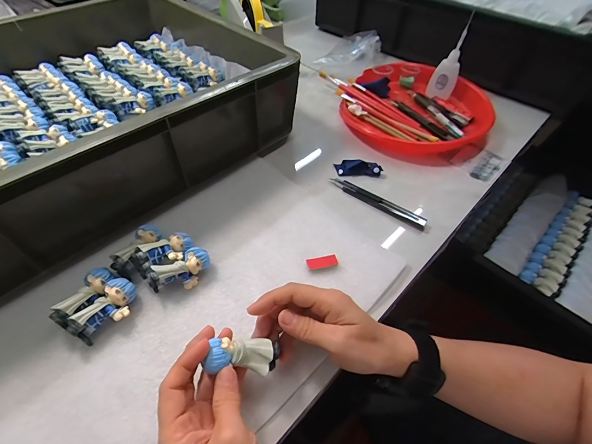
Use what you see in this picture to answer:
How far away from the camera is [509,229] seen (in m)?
0.621

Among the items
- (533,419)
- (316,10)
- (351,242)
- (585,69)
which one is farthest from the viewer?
(316,10)

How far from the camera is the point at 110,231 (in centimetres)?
37.3

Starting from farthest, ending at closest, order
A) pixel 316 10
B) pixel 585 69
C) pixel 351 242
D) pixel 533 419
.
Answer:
pixel 316 10 > pixel 585 69 > pixel 351 242 > pixel 533 419

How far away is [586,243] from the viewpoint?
0.602 metres

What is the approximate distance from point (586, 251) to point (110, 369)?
0.787 meters

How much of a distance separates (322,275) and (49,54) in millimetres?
631

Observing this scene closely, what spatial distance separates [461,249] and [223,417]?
490 mm

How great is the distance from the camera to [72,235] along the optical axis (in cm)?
35.2

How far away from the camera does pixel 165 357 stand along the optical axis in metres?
0.288

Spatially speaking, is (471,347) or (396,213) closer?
(471,347)

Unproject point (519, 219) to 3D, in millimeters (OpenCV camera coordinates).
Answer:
(461, -5, 638)

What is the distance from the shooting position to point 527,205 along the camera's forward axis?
0.655 metres

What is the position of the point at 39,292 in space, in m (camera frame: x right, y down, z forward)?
(-0.267, 0.073, 0.322)

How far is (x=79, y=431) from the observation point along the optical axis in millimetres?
252

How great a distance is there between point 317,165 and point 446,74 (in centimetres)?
29.8

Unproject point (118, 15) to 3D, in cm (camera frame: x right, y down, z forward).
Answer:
(-33.8, -39.4, 58.8)

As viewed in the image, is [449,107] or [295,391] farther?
[449,107]

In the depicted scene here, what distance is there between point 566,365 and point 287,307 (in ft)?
0.907

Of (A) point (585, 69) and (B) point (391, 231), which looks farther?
(A) point (585, 69)

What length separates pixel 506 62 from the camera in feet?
1.963

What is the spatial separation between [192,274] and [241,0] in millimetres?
580

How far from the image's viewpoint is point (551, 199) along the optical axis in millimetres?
668
